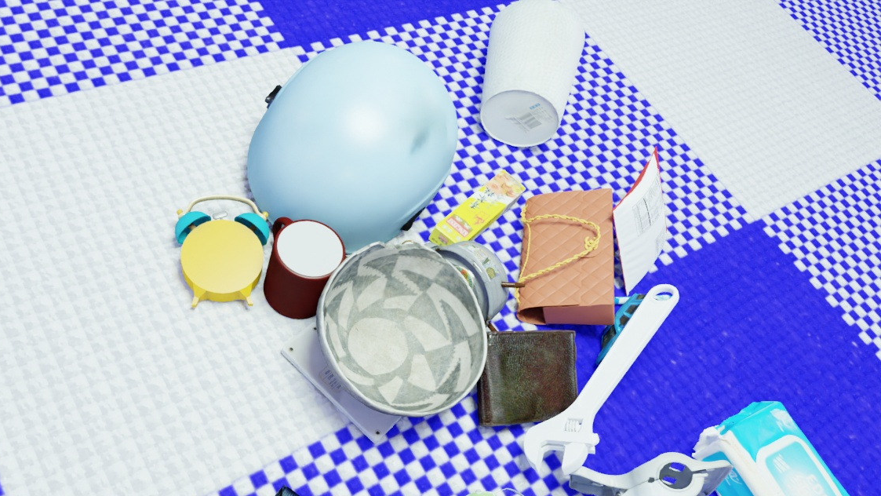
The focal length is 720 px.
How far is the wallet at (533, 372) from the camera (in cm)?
76.5
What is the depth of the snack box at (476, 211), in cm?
89.1
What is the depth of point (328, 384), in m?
0.732
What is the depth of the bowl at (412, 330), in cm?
72.4
